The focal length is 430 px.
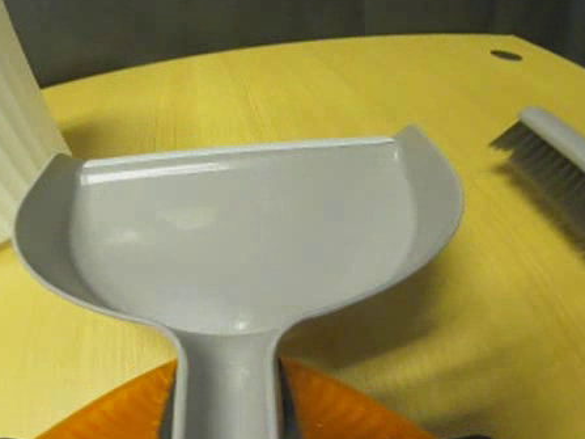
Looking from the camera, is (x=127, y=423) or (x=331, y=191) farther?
(x=331, y=191)

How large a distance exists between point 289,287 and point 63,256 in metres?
0.102

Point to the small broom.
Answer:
(580,178)

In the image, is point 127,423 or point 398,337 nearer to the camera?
point 127,423

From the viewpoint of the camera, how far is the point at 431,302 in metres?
0.189

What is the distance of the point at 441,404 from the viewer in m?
0.147

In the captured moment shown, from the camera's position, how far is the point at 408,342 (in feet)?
0.565

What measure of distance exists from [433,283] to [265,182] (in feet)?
0.335

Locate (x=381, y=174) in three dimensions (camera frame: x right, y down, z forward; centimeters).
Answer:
(4.5, -2.5, 20.4)

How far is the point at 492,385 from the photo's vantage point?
0.494 feet

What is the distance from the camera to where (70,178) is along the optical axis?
19.5 cm

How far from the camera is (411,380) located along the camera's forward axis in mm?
157

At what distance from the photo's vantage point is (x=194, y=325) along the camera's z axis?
0.155m

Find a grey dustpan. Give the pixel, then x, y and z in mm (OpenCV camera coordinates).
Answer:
(240, 237), at (-23, 9, 184)

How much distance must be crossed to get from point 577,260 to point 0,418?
0.319 metres

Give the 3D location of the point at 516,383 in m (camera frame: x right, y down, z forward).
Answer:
(0.101, 0.080, 0.150)

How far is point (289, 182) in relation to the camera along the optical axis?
20.2cm

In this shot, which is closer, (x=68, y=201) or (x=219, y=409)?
(x=219, y=409)

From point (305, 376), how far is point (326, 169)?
12.0cm
